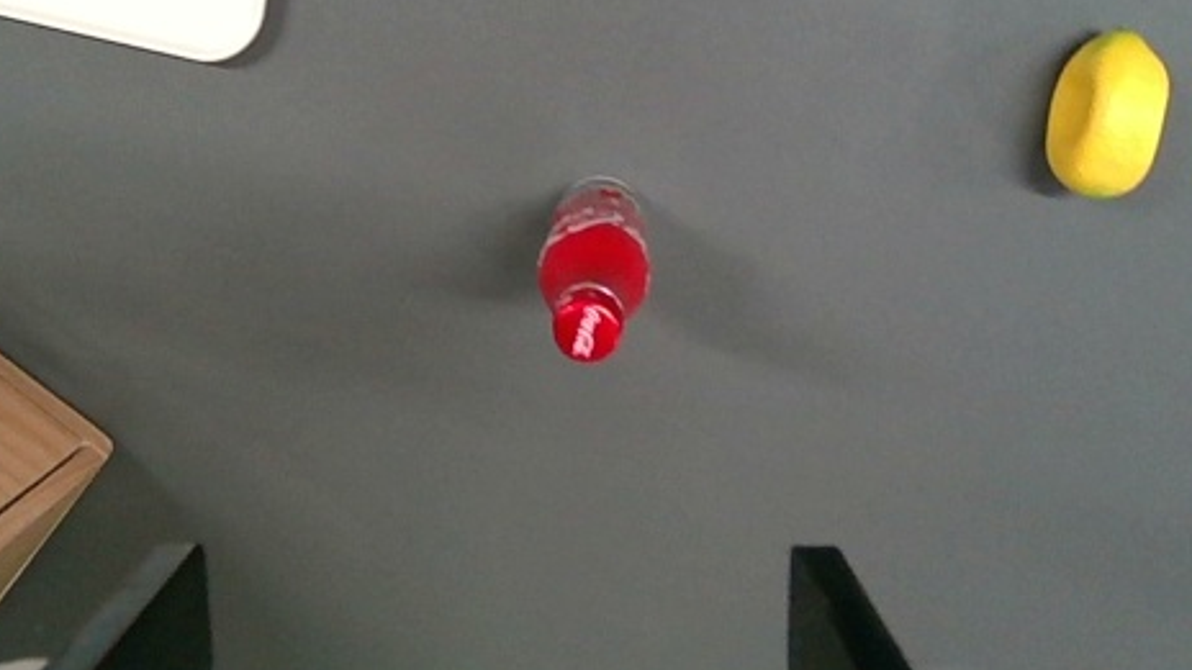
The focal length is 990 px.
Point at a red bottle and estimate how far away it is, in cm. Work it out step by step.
Pixel: (597, 263)
Edge pixels: (540, 269), (648, 269)
Apparent size = 648 - 540 = 108 px
True size: about 4.9 cm
Depth = focal length * true size / apparent size = 990 * 4.9 / 108 = 44.9 cm
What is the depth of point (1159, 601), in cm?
60.3
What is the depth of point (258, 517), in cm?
64.0
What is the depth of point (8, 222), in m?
0.605
